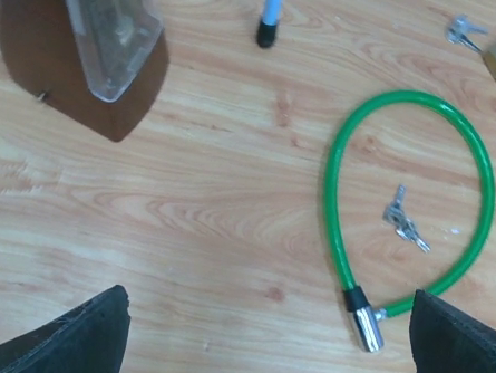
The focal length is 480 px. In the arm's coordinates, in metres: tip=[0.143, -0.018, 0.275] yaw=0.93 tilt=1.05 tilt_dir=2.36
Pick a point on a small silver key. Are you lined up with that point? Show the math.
Small silver key: at (395, 217)
Where the gripper would land if lowered vertically: (190, 307)
Gap right in the picture ≈ 0.192 m
Gap up in the picture ≈ 0.090 m
Picture right, in the arm's axes = (cos(yaw), sin(yaw)) = (cos(0.93), sin(0.93)) = (0.598, 0.802)
Picture up, in the arm's axes = (-sin(yaw), cos(yaw)) = (-0.802, 0.598)
Move = gap right × picture right + gap up × picture up = 0.192 × (0.598, 0.802) + 0.090 × (-0.802, 0.598) = (0.043, 0.208) m
Target = tip + move = (0.143, -0.018) + (0.043, 0.208) = (0.186, 0.190) m
Distance to move = √(0.043² + 0.208²) = 0.212 m
Lined up (within 0.02 m)? 0.212 ≥ 0.02, so no
